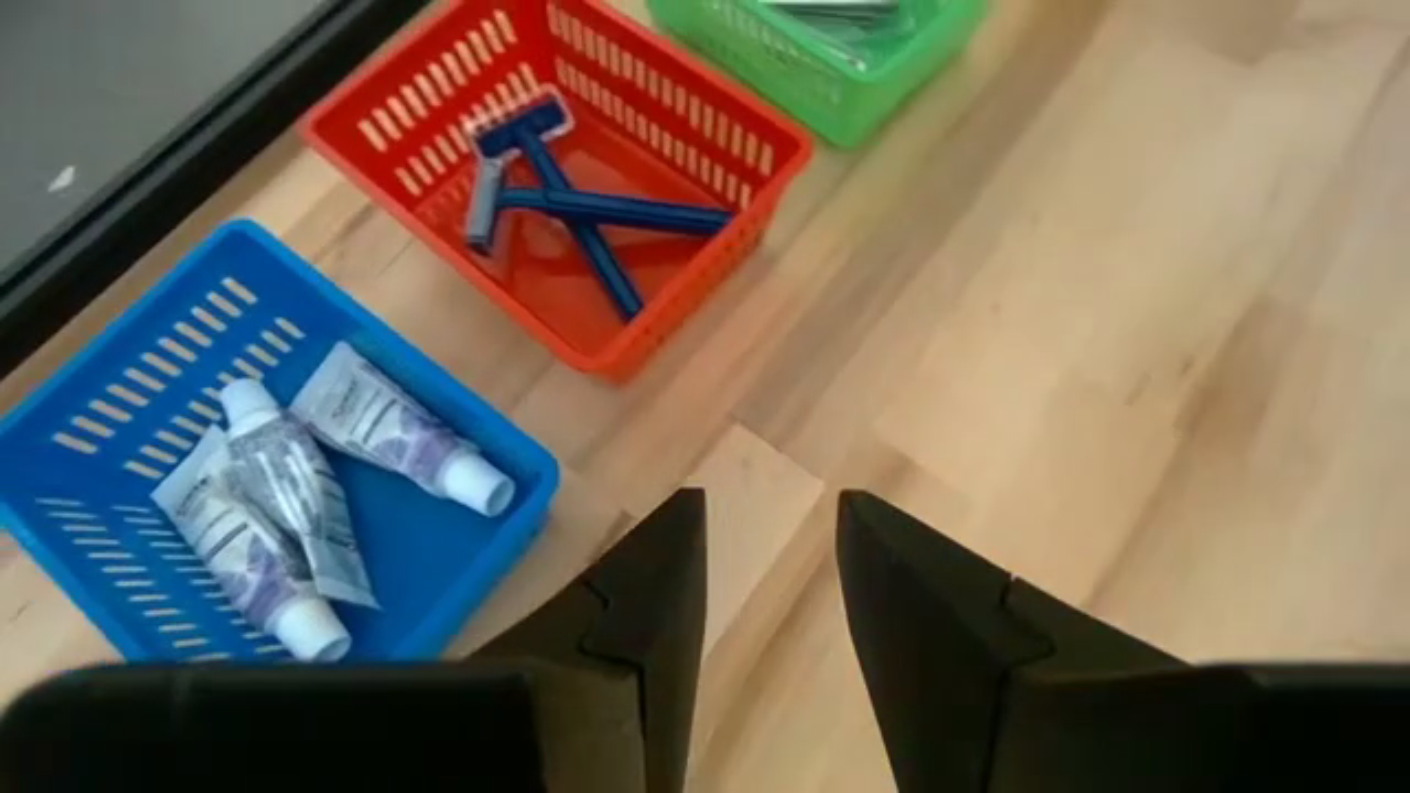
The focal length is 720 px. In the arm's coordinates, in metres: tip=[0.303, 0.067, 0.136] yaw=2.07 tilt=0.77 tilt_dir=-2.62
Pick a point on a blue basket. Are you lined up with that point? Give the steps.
Blue basket: pixel (133, 353)
Spot straight below the gripper: (753, 635)
Error right in the picture: about -0.204 m
Error up in the picture: about 0.083 m
Picture right, in the arm's axes = (cos(yaw), sin(yaw)) = (cos(2.07), sin(2.07)) = (-0.479, 0.878)
Picture up, in the arm's axes = (-sin(yaw), cos(yaw)) = (-0.878, -0.479)
Move = error right * picture right + error up * picture up = -0.204 * (-0.479, 0.878) + 0.083 * (-0.878, -0.479) = (0.025, -0.219) m
New position = tip + move = (0.303, 0.067) + (0.025, -0.219) = (0.328, -0.152) m
Length of the move = sqrt(0.025^2 + (-0.219)^2) = 0.220 m
Lined up (within 0.02 m)? 0.220 >= 0.02, so no
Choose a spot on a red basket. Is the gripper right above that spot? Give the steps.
Red basket: pixel (662, 135)
Spot straight below the gripper: (753, 635)
Error right in the picture: about -0.033 m
Error up in the picture: about 0.191 m
Picture right, in the arm's axes = (cos(yaw), sin(yaw)) = (cos(2.07), sin(2.07)) = (-0.479, 0.878)
Picture up, in the arm's axes = (-sin(yaw), cos(yaw)) = (-0.878, -0.479)
Move = error right * picture right + error up * picture up = -0.033 * (-0.479, 0.878) + 0.191 * (-0.878, -0.479) = (-0.152, -0.120) m
New position = tip + move = (0.303, 0.067) + (-0.152, -0.120) = (0.151, -0.053) m
Length of the move = sqrt((-0.152)^2 + (-0.120)^2) = 0.194 m
Lined up (within 0.02 m)? 0.194 >= 0.02, so no
